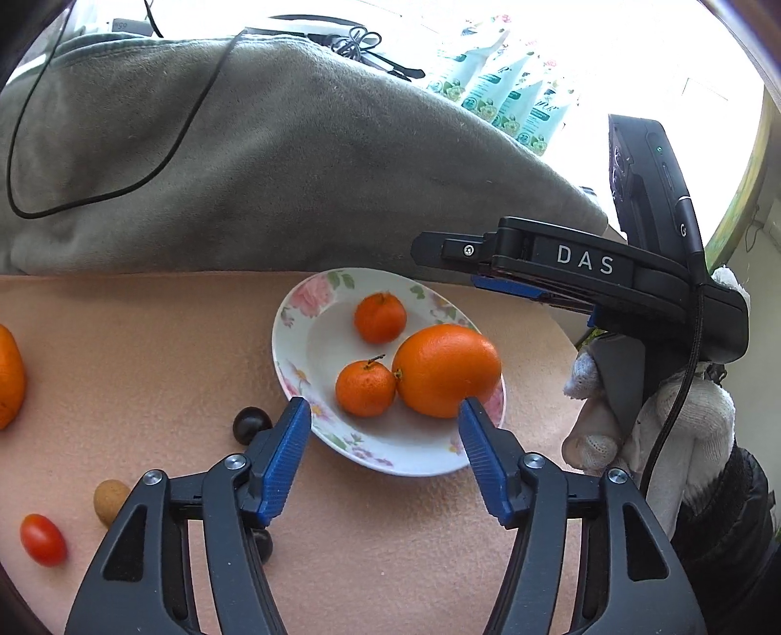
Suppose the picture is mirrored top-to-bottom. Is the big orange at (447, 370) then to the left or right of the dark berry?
right
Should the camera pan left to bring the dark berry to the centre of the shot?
yes
